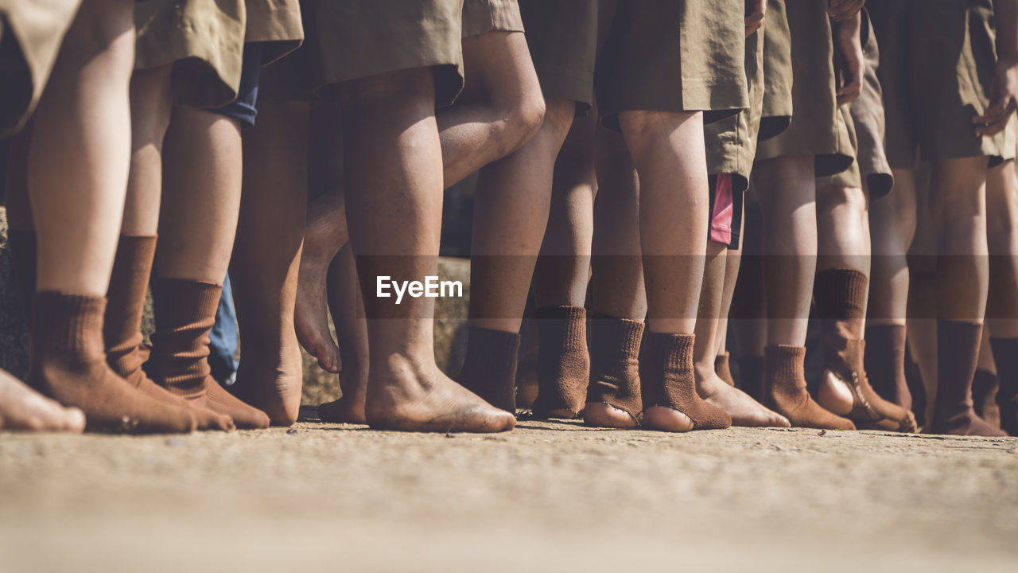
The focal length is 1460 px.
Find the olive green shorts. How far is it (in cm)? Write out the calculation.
Position in the image: (868, 127)
Edge pixels: (868, 13), (869, 196)
Span in pixels = sqrt((869 - 868)^2 + (196 - 13)^2) = 183 px
Physical span: about 35.2 cm
Distance from the camera = focal length * physical span / span in pixels = 1460 * 35.2 / 183 = 280.8 cm
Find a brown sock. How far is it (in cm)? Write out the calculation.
Position in the image: (131, 327)
Edge pixels: (121, 235), (199, 427)
Span in pixels = sqrt((199 - 121)^2 + (427 - 235)^2) = 207 px
Physical span: about 23.1 cm
Distance from the camera = focal length * physical span / span in pixels = 1460 * 23.1 / 207 = 162.9 cm
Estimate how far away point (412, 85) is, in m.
1.785
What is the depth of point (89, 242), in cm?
149.7
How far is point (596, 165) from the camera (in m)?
2.286
